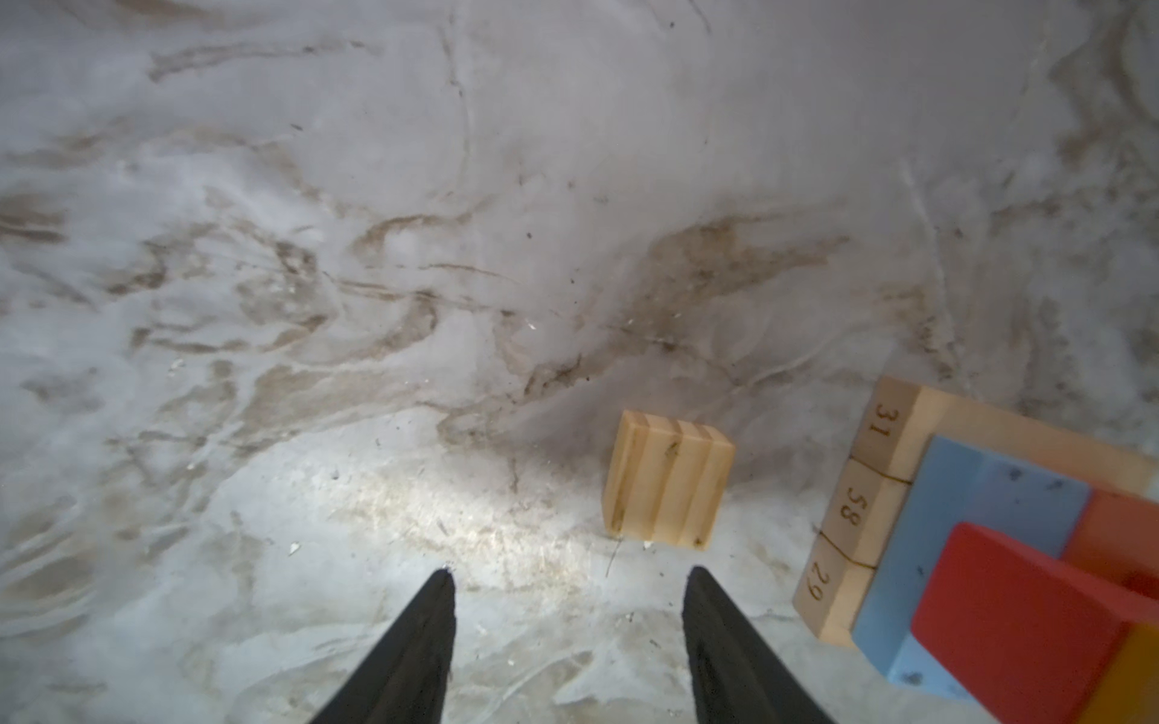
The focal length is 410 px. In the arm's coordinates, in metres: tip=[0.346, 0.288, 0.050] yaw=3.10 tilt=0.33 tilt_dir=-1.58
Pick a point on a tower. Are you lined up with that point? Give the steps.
Tower: at (978, 565)
Spot straight below the gripper: (567, 518)
Offset right in the picture ~ 0.093 m
Offset up in the picture ~ 0.008 m, ignoring height (the point only appears below the landing spot because of the viewpoint)
Picture right, in the arm's axes = (cos(yaw), sin(yaw)) = (cos(3.10), sin(3.10)) = (-0.999, 0.042)
Picture up, in the arm's axes = (-sin(yaw), cos(yaw)) = (-0.042, -0.999)
Move = offset right * picture right + offset up * picture up = 0.093 * (-0.999, 0.042) + 0.008 * (-0.042, -0.999) = (-0.093, -0.004) m
Target = tip + move = (0.346, 0.288) + (-0.093, -0.004) = (0.253, 0.284) m
Length of the move = sqrt((-0.093)**2 + (-0.004)**2) = 0.093 m
Lined up (within 0.02 m)? 0.093 >= 0.02, so no
